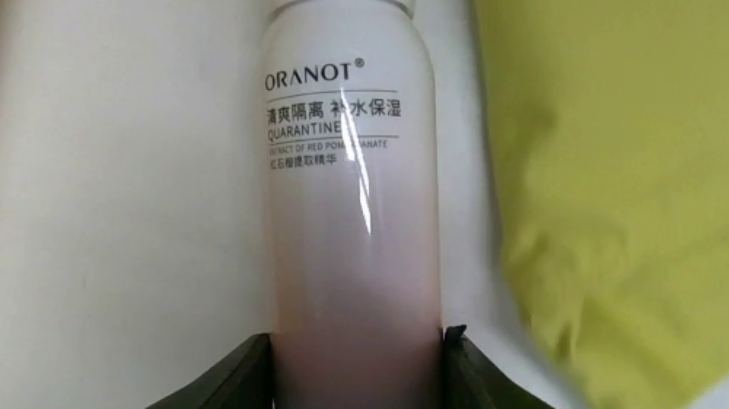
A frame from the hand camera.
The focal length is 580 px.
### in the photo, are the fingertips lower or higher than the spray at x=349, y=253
lower

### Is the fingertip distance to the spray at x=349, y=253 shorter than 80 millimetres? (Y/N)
Y

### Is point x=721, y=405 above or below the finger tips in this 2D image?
below

